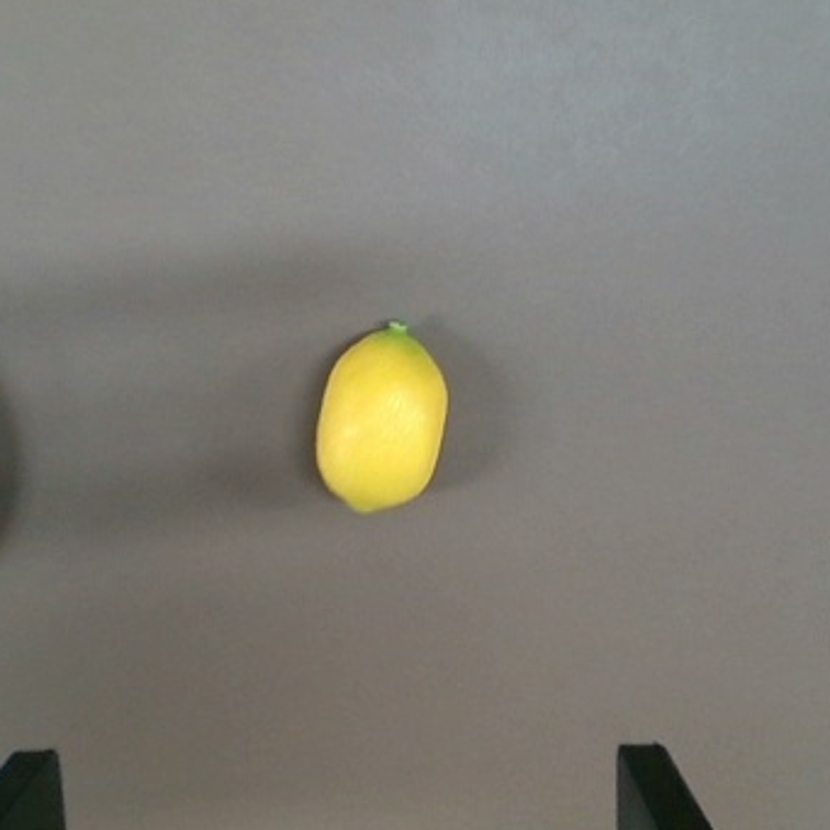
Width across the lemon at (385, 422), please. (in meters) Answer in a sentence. To grasp the lemon at (385, 422), the gripper must open about 0.060 m.
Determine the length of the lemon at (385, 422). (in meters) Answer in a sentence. Along its longest axis, the lemon at (385, 422) measures 0.096 m.
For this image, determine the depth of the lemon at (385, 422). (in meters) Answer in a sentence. The lemon at (385, 422) lies at roughly 0.440 m from the camera.
